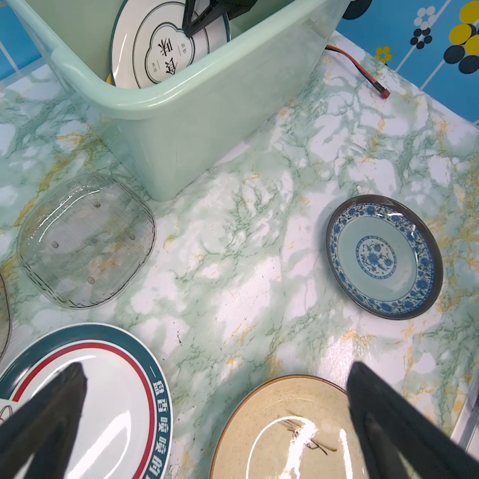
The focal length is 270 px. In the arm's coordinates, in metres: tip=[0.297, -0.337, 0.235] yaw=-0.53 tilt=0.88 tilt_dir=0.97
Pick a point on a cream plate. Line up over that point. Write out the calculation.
Cream plate: at (284, 432)
Where the gripper would land: (193, 358)
Error right in the image ≈ 0.095 m
Error up in the image ≈ -0.066 m
Image right, in the arm's axes = (cos(yaw), sin(yaw)) = (cos(-0.53), sin(-0.53)) = (0.863, -0.506)
Image up, in the arm's axes = (-sin(yaw), cos(yaw)) = (0.506, 0.863)
Move = error right × image right + error up × image up = 0.095 × (0.863, -0.506) + (-0.066) × (0.506, 0.863) = (0.049, -0.105) m
New position = tip + move = (0.297, -0.337) + (0.049, -0.105) = (0.346, -0.442) m
Length of the move = √(0.049² + (-0.105)²) = 0.116 m
Lined up before moving (within 0.02 m)? 0.116 ≥ 0.02, so no
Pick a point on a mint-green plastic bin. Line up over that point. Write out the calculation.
Mint-green plastic bin: at (189, 125)
Where the gripper would land: (193, 358)
Error right in the image ≈ -0.013 m
Error up in the image ≈ 0.184 m
Image right, in the arm's axes = (cos(yaw), sin(yaw)) = (cos(-0.53), sin(-0.53)) = (0.863, -0.506)
Image up, in the arm's axes = (-sin(yaw), cos(yaw)) = (0.506, 0.863)
Move = error right × image right + error up × image up = -0.013 × (0.863, -0.506) + 0.184 × (0.506, 0.863) = (0.082, 0.165) m
New position = tip + move = (0.297, -0.337) + (0.082, 0.165) = (0.379, -0.172) m
Length of the move = √(0.082² + 0.165²) = 0.184 m
Lined up before moving (within 0.02 m)? 0.184 ≥ 0.02, so no
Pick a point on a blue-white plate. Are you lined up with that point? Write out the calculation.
Blue-white plate: at (383, 258)
Where the gripper would land: (193, 358)
Error right in the image ≈ 0.247 m
Error up in the image ≈ 0.111 m
Image right, in the arm's axes = (cos(yaw), sin(yaw)) = (cos(-0.53), sin(-0.53)) = (0.863, -0.506)
Image up, in the arm's axes = (-sin(yaw), cos(yaw)) = (0.506, 0.863)
Move = error right × image right + error up × image up = 0.247 × (0.863, -0.506) + 0.111 × (0.506, 0.863) = (0.269, -0.029) m
New position = tip + move = (0.297, -0.337) + (0.269, -0.029) = (0.566, -0.366) m
Length of the move = √(0.269² + (-0.029)²) = 0.271 m
Lined up (within 0.02 m)? 0.271 ≥ 0.02, so no
